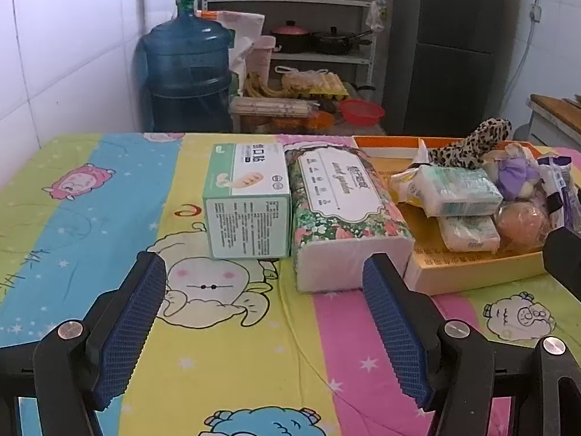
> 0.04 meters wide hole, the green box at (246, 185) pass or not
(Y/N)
N
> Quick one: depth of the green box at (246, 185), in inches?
10.6 inches
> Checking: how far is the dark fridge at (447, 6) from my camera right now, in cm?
164.3 centimeters
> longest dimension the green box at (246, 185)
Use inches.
4.0 inches
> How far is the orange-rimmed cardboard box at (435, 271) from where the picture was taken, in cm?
23.4 centimeters
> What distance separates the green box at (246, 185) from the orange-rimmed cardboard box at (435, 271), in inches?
6.2 inches
